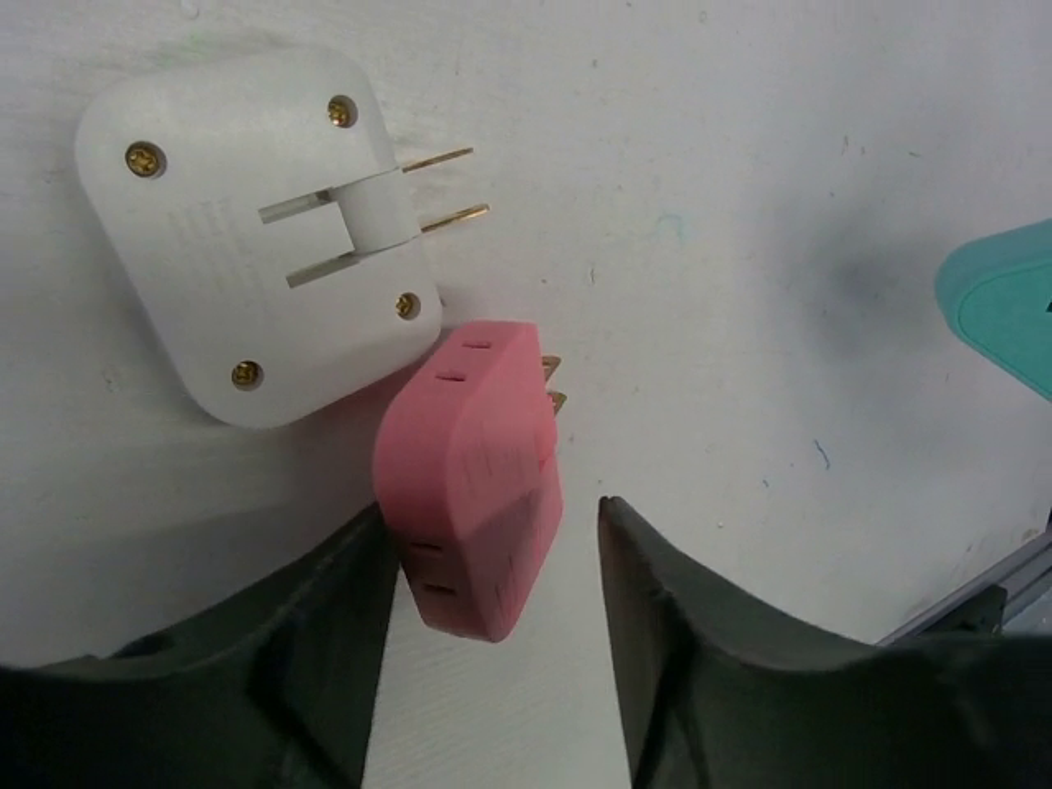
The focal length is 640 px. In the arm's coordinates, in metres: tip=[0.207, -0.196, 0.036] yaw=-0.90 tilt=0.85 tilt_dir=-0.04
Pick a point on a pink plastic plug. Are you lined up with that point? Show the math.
Pink plastic plug: at (466, 467)
Where the gripper would land if lowered vertically: (501, 505)
Gap right in the picture ≈ -0.021 m
Gap up in the picture ≈ 0.020 m
Picture right, in the arm's axes = (cos(yaw), sin(yaw)) = (cos(-0.90), sin(-0.90)) = (0.622, -0.783)
Picture up, in the arm's axes = (-sin(yaw), cos(yaw)) = (0.783, 0.622)
Move = gap right × picture right + gap up × picture up = -0.021 × (0.622, -0.783) + 0.020 × (0.783, 0.622) = (0.003, 0.029) m
Goal = tip + move = (0.207, -0.196) + (0.003, 0.029) = (0.210, -0.167) m
Length of the move = √(0.003² + 0.029²) = 0.029 m
Lined up (within 0.02 m)? 0.029 ≥ 0.02, so no
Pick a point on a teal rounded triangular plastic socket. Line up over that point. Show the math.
Teal rounded triangular plastic socket: at (995, 280)
Where the gripper would land if lowered vertically: (501, 505)
Gap right in the picture ≈ 0.147 m
Gap up in the picture ≈ 0.050 m
Picture right, in the arm's axes = (cos(yaw), sin(yaw)) = (cos(-0.90), sin(-0.90)) = (0.622, -0.783)
Picture up, in the arm's axes = (-sin(yaw), cos(yaw)) = (0.783, 0.622)
Move = gap right × picture right + gap up × picture up = 0.147 × (0.622, -0.783) + 0.050 × (0.783, 0.622) = (0.131, -0.084) m
Goal = tip + move = (0.207, -0.196) + (0.131, -0.084) = (0.338, -0.280) m
Length of the move = √(0.131² + (-0.084)²) = 0.156 m
Lined up to begin with (within 0.02 m)? 0.156 ≥ 0.02, so no
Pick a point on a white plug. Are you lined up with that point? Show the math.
White plug: at (247, 188)
Where the gripper would land if lowered vertically: (501, 505)
Gap right in the picture ≈ -0.047 m
Gap up in the picture ≈ 0.068 m
Picture right, in the arm's axes = (cos(yaw), sin(yaw)) = (cos(-0.90), sin(-0.90)) = (0.622, -0.783)
Picture up, in the arm's axes = (-sin(yaw), cos(yaw)) = (0.783, 0.622)
Move = gap right × picture right + gap up × picture up = -0.047 × (0.622, -0.783) + 0.068 × (0.783, 0.622) = (0.024, 0.079) m
Goal = tip + move = (0.207, -0.196) + (0.024, 0.079) = (0.231, -0.117) m
Length of the move = √(0.024² + 0.079²) = 0.083 m
Lined up (within 0.02 m)? 0.083 ≥ 0.02, so no
